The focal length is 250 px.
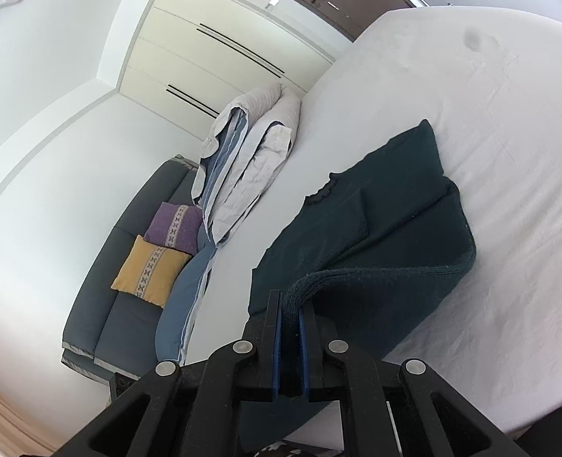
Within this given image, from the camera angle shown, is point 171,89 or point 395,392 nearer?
point 395,392

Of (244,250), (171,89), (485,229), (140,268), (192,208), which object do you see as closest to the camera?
(485,229)

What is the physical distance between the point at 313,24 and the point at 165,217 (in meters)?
2.488

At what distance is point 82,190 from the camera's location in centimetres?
173.9

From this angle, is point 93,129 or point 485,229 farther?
point 93,129

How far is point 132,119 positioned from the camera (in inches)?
93.61

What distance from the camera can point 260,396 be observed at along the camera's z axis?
0.207ft

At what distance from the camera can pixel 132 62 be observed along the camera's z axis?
2125 mm

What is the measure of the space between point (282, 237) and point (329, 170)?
0.636 feet

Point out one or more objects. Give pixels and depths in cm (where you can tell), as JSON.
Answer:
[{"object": "yellow cushion", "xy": [150, 268], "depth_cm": 143.1}, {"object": "purple cushion", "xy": [174, 225], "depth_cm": 167.7}, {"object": "bed", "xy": [518, 175]}, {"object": "dark sofa", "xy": [134, 297], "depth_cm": 140.1}]

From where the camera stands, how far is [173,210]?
1776 mm

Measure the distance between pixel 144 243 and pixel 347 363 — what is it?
178.5 cm

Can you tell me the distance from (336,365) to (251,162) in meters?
1.043

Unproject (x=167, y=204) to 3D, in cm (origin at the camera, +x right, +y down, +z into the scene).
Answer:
(-89.5, -19.7, 183.4)

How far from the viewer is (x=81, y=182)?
176.0 centimetres

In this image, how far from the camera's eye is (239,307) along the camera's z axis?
62.2 cm

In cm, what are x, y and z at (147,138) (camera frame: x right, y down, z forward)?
(-149.9, -101.8, 240.6)

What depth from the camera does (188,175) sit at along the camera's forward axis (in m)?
2.238
